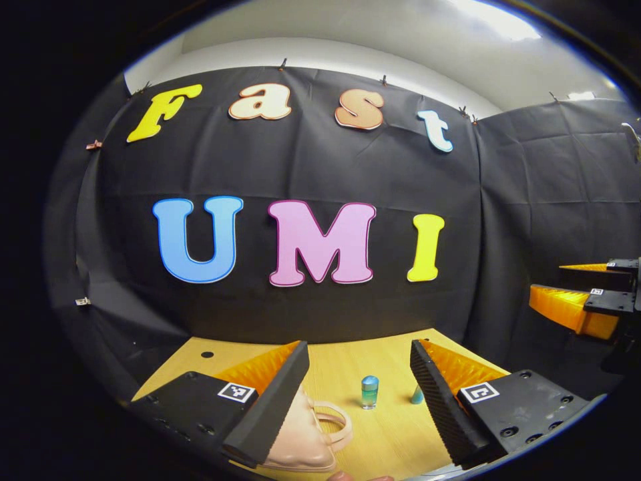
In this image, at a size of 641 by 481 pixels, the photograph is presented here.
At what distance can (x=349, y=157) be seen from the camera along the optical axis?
2.166 ft

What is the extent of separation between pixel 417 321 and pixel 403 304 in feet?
0.402

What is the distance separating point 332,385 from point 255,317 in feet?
1.118

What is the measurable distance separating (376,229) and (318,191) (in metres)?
0.239

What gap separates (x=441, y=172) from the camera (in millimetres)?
734

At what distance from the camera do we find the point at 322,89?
2.054 ft

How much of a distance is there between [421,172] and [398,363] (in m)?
0.796

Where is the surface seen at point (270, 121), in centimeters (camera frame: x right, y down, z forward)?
(-18.8, -44.1, 59.9)

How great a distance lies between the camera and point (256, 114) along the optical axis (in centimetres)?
58.0

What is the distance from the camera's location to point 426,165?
0.717 metres

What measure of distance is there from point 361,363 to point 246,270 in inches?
19.61

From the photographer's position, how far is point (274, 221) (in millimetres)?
634

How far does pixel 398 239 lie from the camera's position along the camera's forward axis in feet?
2.313

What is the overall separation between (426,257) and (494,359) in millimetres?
714

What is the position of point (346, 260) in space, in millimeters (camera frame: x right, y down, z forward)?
(83, 74, 671)

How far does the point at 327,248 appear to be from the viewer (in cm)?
66.0

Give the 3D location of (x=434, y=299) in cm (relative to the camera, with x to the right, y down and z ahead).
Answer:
(45.0, 27.4, 74.0)

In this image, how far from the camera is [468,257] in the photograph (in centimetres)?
77.4
